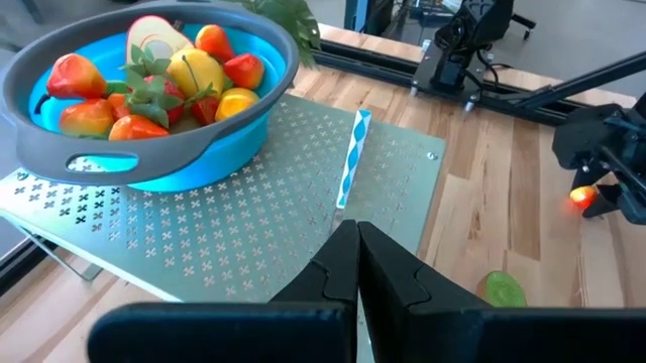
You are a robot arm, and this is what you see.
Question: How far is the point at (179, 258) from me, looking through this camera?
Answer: From where the picture was taken, the point at (179, 258) is about 21.9 centimeters away.

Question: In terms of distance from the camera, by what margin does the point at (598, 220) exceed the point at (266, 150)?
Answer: Along the depth axis, the point at (598, 220) lies beyond the point at (266, 150) by 15.2 centimeters.

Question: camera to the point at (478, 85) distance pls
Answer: The distance from the camera to the point at (478, 85) is 59.6 centimeters.

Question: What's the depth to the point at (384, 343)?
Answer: From the viewpoint of this photo, the point at (384, 343) is 7.4 centimeters away.

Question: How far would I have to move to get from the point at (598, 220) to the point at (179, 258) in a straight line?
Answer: The point at (179, 258) lies at a distance from the point at (598, 220) of about 52.4 centimeters.

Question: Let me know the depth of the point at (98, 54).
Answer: The point at (98, 54) lies at roughly 27.7 centimeters from the camera.

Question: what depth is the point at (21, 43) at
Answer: The point at (21, 43) has a depth from the camera of 240.6 centimeters.

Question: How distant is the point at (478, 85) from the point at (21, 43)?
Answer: Measured in 3D, the distance from the point at (21, 43) to the point at (478, 85) is 322.8 centimeters.

